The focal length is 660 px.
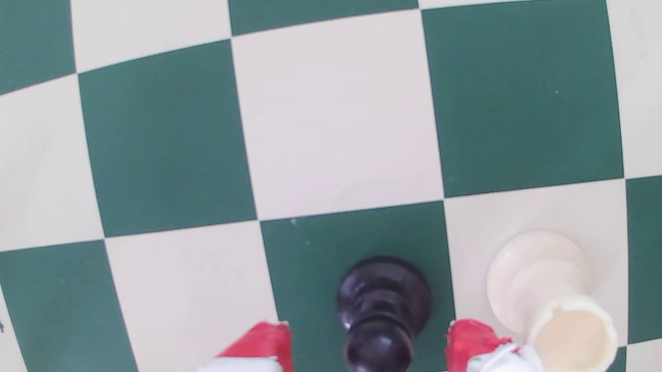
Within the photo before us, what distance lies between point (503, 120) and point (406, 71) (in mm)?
21

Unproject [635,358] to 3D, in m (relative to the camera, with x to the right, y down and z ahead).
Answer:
(0.067, 0.038, 0.128)

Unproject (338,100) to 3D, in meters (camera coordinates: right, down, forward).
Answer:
(0.001, -0.017, 0.126)

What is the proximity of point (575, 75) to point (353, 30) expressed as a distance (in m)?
0.04

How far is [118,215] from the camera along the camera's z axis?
136 mm

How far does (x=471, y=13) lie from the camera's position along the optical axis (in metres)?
0.12

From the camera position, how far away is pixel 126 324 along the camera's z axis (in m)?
0.14

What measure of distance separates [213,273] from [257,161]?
0.03 m

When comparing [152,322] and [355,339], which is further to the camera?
[152,322]

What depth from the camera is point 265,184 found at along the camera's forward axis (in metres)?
0.13

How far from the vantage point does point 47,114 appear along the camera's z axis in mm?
134

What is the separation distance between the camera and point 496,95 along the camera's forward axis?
0.12 metres

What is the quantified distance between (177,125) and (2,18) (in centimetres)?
5.7

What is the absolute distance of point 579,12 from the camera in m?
0.12

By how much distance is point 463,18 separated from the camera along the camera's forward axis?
12.0cm

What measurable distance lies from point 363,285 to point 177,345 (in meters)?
0.05

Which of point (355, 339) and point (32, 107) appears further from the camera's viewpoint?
point (32, 107)

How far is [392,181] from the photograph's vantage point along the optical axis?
5.02 inches

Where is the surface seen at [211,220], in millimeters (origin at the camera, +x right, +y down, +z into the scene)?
(-25, 7, 134)

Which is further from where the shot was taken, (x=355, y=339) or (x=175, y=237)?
(x=175, y=237)

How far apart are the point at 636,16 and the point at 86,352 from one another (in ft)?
0.48
